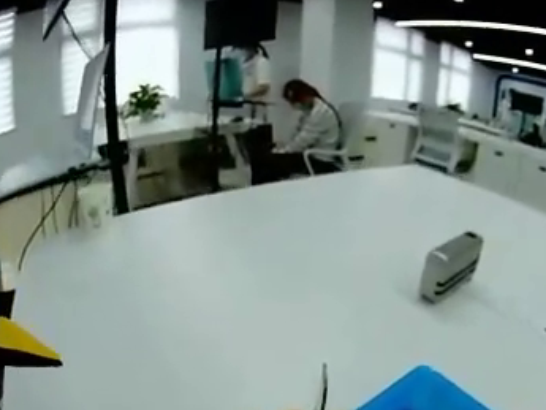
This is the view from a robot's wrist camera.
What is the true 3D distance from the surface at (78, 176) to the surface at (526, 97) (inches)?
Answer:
224.2 in
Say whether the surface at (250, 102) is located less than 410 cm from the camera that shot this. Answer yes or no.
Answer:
yes
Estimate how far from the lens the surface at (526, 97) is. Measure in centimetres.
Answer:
395.3 cm
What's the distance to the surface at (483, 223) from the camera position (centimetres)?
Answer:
62.6 cm
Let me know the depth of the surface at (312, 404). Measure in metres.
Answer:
0.247 m
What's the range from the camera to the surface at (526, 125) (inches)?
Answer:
159.2 in
